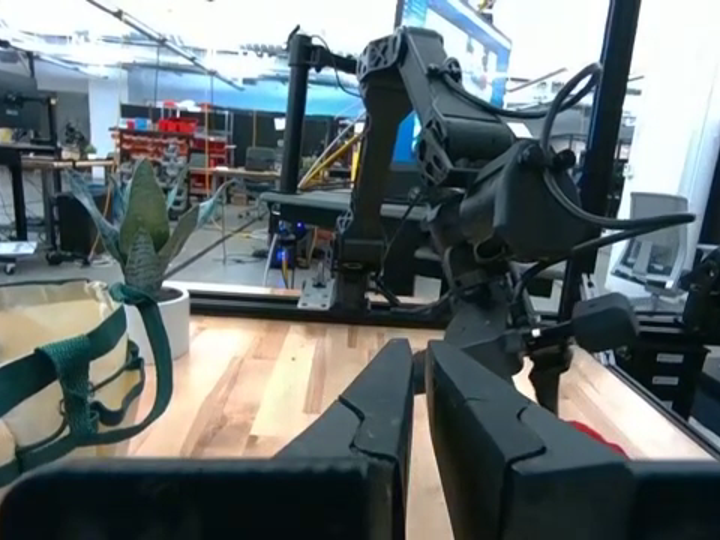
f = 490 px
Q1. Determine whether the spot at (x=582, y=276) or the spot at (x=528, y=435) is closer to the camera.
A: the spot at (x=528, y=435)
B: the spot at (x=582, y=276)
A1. A: the spot at (x=528, y=435)

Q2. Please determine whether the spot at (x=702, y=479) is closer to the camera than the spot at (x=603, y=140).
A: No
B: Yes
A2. B: Yes

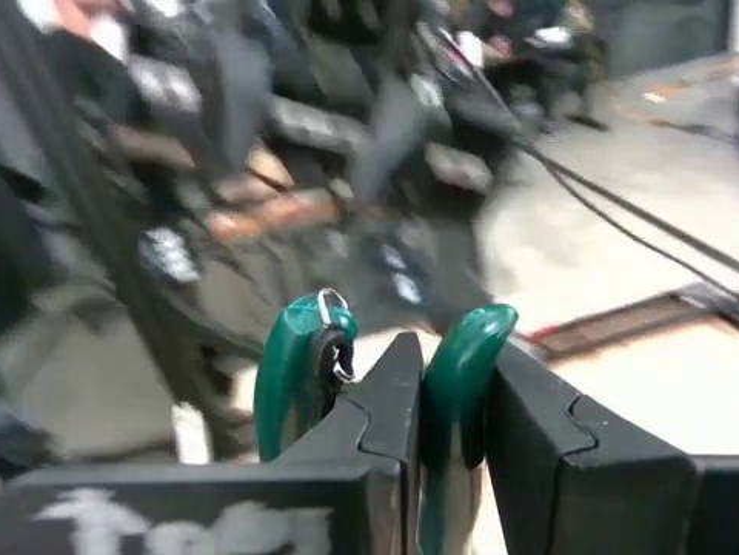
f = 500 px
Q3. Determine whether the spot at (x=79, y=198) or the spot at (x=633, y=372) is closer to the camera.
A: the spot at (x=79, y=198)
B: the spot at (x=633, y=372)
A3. A: the spot at (x=79, y=198)

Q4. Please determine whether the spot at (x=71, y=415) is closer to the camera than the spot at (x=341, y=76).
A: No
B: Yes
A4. A: No

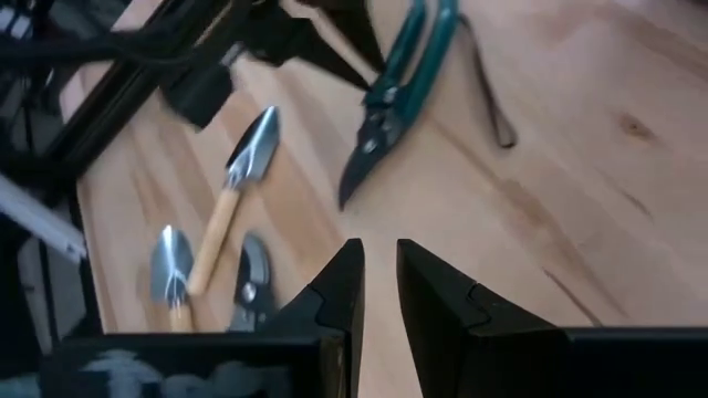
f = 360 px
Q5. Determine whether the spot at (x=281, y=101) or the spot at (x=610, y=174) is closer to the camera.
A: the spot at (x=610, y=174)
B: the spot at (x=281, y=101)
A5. A: the spot at (x=610, y=174)

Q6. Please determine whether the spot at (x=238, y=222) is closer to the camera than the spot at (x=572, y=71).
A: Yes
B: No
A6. B: No

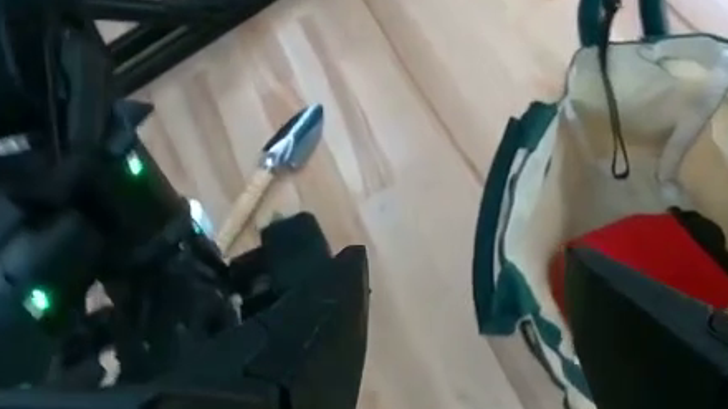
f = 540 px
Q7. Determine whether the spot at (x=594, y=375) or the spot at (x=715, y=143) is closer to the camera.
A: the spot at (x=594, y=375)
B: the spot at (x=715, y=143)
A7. A: the spot at (x=594, y=375)

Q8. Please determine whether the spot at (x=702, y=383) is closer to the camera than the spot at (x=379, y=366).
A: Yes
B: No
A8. A: Yes

